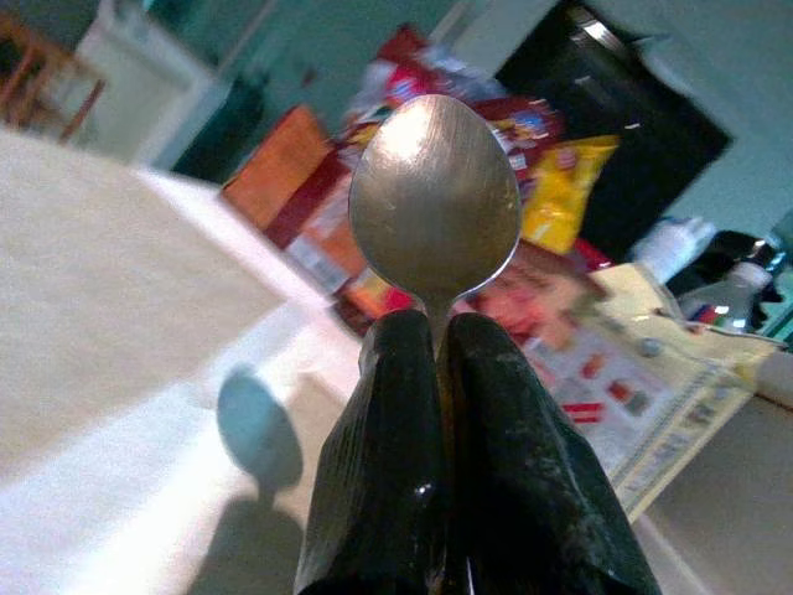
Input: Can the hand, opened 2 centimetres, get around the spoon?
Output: No.
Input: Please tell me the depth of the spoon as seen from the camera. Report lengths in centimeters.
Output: 12.2 centimetres.
